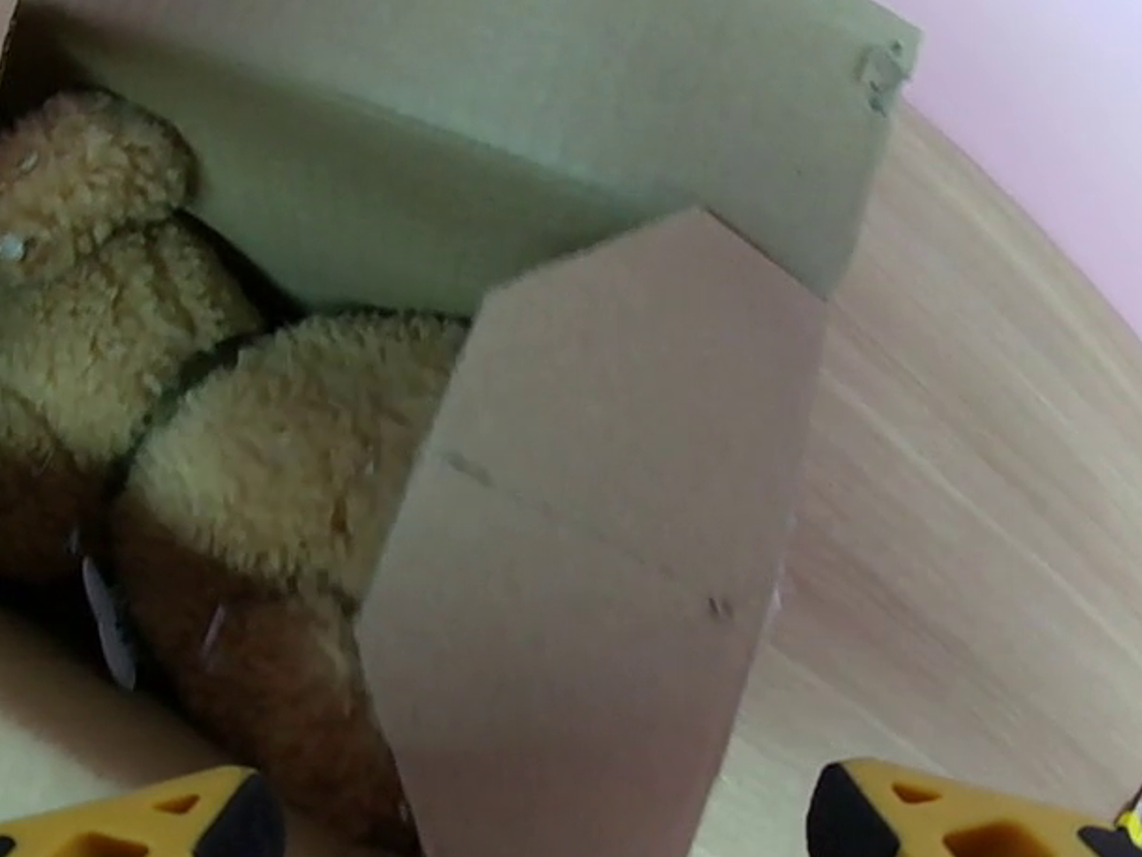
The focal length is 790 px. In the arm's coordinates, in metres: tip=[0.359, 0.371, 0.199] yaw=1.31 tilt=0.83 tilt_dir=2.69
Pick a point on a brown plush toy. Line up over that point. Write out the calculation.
Brown plush toy: pixel (83, 293)
Where the gripper would land: (524, 797)
Offset right in the picture ≈ -0.102 m
Offset up in the picture ≈ 0.103 m
Picture right, in the arm's axes = (cos(yaw), sin(yaw)) = (cos(1.31), sin(1.31)) = (0.258, 0.966)
Picture up, in the arm's axes = (-sin(yaw), cos(yaw)) = (-0.966, 0.258)
Move = offset right × picture right + offset up × picture up = -0.102 × (0.258, 0.966) + 0.103 × (-0.966, 0.258) = (-0.126, -0.072) m
New position = tip + move = (0.359, 0.371) + (-0.126, -0.072) = (0.233, 0.299) m
Distance to move = √((-0.126)² + (-0.072)²) = 0.145 m
Lined up before moving (within 0.02 m)? 0.145 ≥ 0.02, so no
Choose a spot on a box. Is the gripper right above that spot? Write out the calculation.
Box: pixel (464, 79)
Where the gripper would land: (524, 797)
Offset right in the picture ≈ -0.013 m
Offset up in the picture ≈ 0.127 m
Picture right, in the arm's axes = (cos(yaw), sin(yaw)) = (cos(1.31), sin(1.31)) = (0.258, 0.966)
Picture up, in the arm's axes = (-sin(yaw), cos(yaw)) = (-0.966, 0.258)
Move = offset right × picture right + offset up × picture up = -0.013 × (0.258, 0.966) + 0.127 × (-0.966, 0.258) = (-0.126, 0.020) m
New position = tip + move = (0.359, 0.371) + (-0.126, 0.020) = (0.233, 0.391) m
Distance to move = √((-0.126)² + 0.020²) = 0.128 m
Lined up (within 0.02 m)? 0.128 ≥ 0.02, so no
